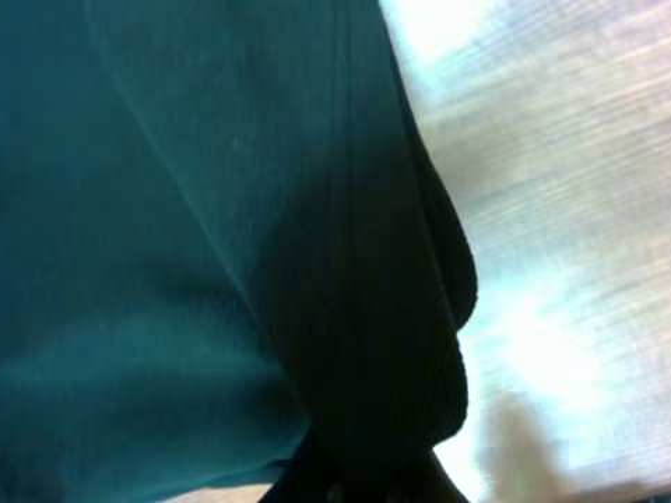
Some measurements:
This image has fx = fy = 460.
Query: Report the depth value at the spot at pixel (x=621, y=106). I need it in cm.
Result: Around 27.0 centimetres
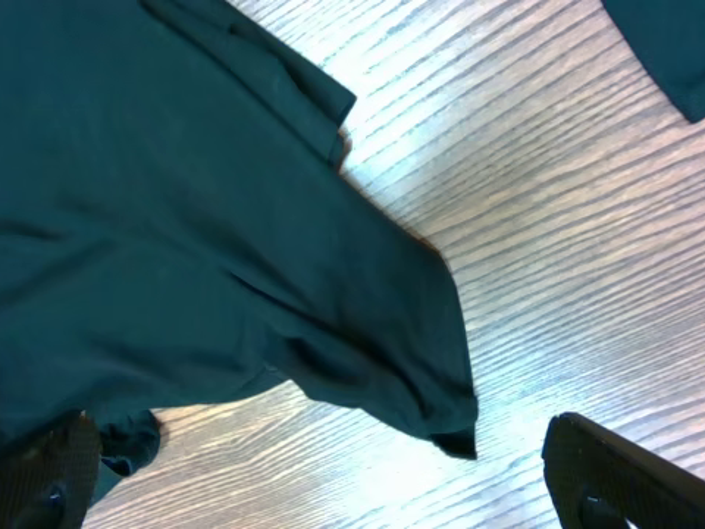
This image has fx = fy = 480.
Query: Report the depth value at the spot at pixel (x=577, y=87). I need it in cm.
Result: Around 26.5 centimetres
